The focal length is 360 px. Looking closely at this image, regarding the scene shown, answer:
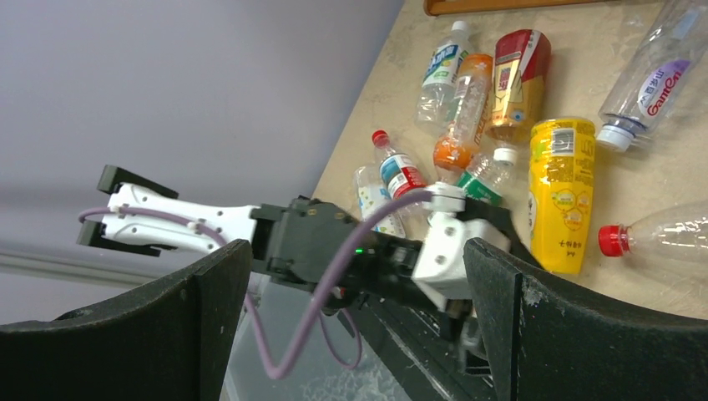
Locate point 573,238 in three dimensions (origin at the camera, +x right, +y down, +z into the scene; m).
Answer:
(0.226, 0.035, 0.381)

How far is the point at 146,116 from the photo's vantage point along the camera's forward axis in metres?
0.711

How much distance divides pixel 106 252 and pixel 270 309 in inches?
15.19

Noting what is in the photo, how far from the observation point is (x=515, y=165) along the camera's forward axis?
0.489 meters

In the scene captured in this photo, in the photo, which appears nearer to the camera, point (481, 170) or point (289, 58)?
point (481, 170)

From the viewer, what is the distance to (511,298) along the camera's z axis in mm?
103

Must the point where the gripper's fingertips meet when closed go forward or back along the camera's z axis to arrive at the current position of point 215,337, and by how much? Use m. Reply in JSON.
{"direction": "back", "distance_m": 0.037}

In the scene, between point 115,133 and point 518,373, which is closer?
point 518,373

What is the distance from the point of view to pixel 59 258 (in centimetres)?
72.6

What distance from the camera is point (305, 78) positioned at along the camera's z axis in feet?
2.744

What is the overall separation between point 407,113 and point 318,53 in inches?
10.90

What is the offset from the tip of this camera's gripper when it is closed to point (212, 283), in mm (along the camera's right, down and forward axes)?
(-44, 8, -39)

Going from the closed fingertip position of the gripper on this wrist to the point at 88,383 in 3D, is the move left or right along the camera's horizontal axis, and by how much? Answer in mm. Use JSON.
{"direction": "left", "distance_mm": 46}

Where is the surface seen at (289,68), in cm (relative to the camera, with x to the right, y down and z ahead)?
(-16.1, -30.9, 81.1)

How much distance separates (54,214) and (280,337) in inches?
20.60

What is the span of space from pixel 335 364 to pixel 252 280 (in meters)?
0.410

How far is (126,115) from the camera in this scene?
0.694 metres

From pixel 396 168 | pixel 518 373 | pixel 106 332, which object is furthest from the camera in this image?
pixel 396 168

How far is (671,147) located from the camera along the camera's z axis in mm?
373

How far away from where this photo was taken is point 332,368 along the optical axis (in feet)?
2.206

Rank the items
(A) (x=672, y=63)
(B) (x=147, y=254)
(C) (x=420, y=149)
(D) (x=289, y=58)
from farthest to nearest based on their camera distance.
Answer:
(D) (x=289, y=58)
(C) (x=420, y=149)
(B) (x=147, y=254)
(A) (x=672, y=63)

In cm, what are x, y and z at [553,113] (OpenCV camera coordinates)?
(26.1, -12.4, 48.4)

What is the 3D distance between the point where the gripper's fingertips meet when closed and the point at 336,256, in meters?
0.087

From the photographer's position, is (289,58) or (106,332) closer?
(106,332)

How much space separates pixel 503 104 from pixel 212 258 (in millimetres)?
451

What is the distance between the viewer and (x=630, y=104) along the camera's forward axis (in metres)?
0.365

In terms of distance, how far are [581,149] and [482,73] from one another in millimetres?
202
